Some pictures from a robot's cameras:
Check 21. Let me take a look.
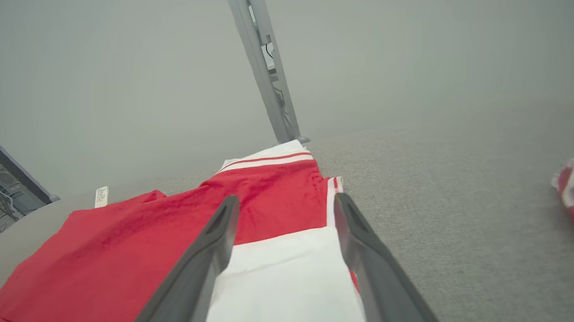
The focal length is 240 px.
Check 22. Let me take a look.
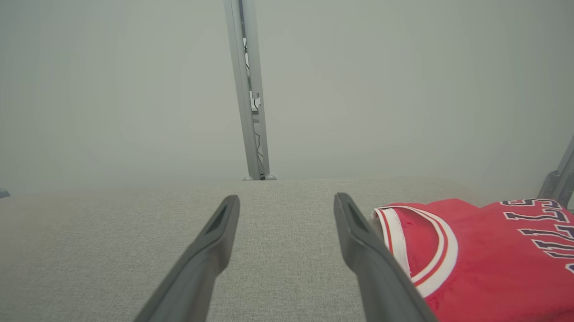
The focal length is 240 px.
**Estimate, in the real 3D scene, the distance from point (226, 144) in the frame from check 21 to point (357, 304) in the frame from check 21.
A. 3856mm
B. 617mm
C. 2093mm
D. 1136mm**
B.

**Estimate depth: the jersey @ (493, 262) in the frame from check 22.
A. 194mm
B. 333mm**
A.

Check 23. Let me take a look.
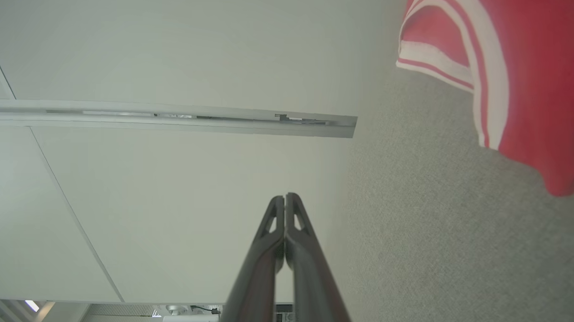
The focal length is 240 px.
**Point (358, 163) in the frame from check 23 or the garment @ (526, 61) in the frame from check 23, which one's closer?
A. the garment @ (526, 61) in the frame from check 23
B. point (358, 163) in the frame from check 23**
A.

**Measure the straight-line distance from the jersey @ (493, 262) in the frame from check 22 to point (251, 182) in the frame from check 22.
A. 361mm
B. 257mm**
A.

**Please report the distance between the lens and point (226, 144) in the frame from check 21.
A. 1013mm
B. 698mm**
B.

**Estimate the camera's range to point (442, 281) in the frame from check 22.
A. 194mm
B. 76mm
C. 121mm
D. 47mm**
A.

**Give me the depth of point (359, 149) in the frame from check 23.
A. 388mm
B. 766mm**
A.

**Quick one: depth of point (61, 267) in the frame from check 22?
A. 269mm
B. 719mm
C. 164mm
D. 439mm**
A.

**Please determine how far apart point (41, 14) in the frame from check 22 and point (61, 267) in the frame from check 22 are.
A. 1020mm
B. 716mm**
B.

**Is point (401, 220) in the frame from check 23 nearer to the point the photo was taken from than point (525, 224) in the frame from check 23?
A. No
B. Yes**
A.

